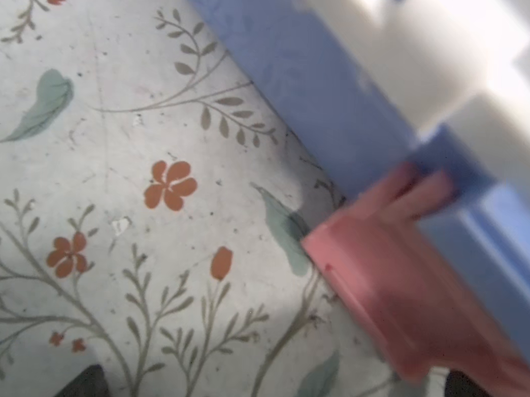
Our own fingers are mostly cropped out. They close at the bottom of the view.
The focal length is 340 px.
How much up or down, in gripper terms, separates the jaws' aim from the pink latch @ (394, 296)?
Up: 21 mm
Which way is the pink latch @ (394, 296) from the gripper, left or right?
Right
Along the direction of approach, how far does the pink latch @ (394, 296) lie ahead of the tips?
10 mm
